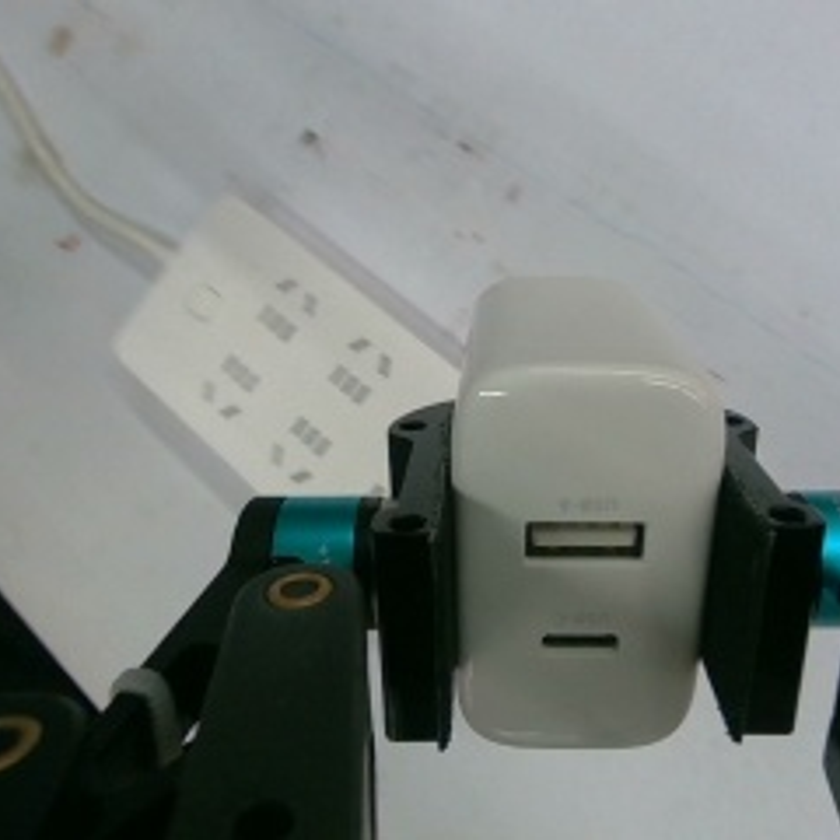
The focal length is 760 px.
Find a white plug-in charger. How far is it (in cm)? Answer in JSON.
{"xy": [586, 428], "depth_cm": 8.4}
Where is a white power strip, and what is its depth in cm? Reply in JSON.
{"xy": [281, 369], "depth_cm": 30.0}
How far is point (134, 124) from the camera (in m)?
0.372
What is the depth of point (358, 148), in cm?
33.7
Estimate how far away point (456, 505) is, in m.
0.088
